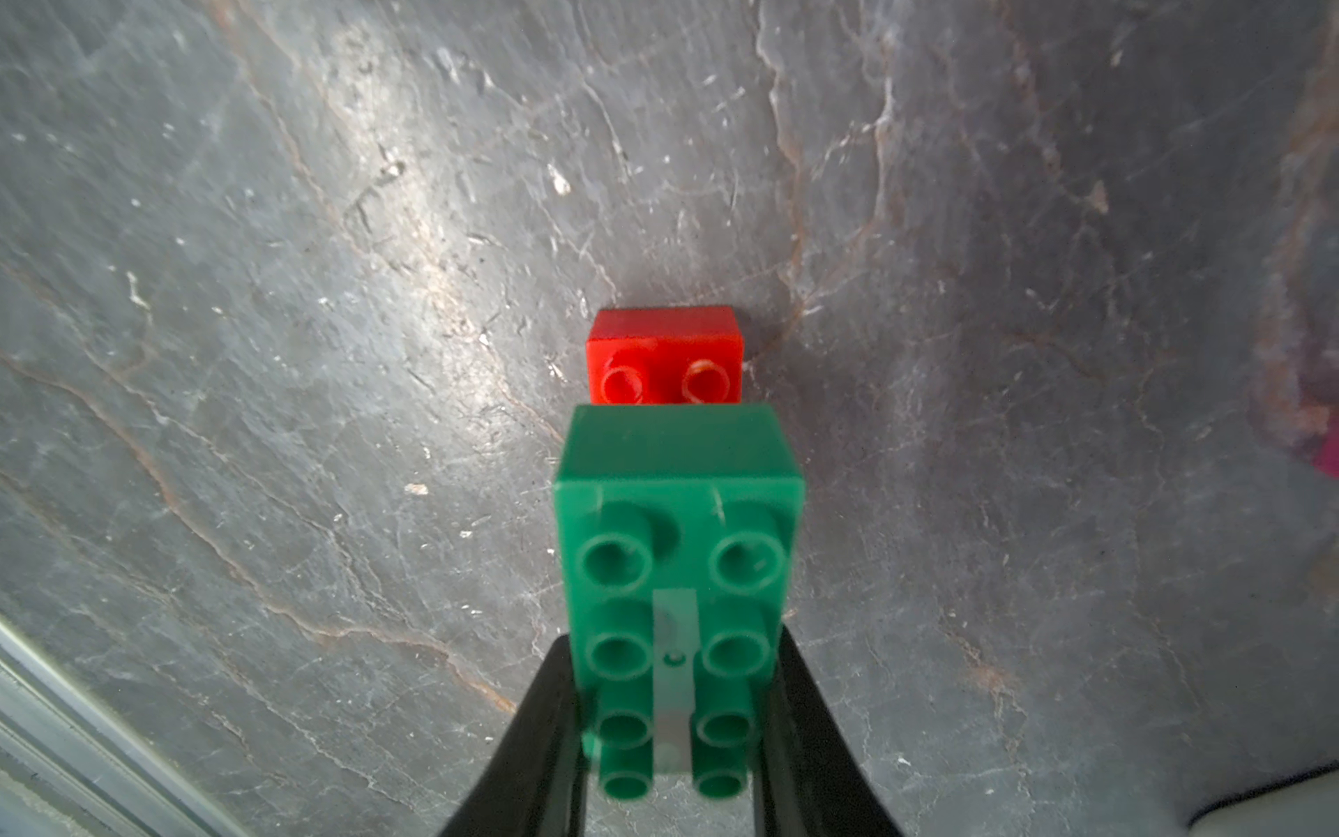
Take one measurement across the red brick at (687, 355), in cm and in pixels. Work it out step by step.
Actual size ≈ 3.2 cm
Edge pixels: (586, 357), (743, 354)
Size in the image = √((743 − 586)² + (357 − 354)²) = 157 px
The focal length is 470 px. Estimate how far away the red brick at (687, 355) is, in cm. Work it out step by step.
Distance from the camera = focal length × actual size ÷ size in the image = 470 × 3.2 ÷ 157 = 9.6 cm
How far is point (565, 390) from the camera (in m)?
0.12
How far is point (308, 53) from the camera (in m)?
0.10
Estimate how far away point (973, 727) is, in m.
0.17
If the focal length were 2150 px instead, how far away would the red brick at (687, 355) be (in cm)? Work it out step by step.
Distance from the camera = focal length × actual size ÷ size in the image = 2150 × 3.2 ÷ 157 = 43.8 cm
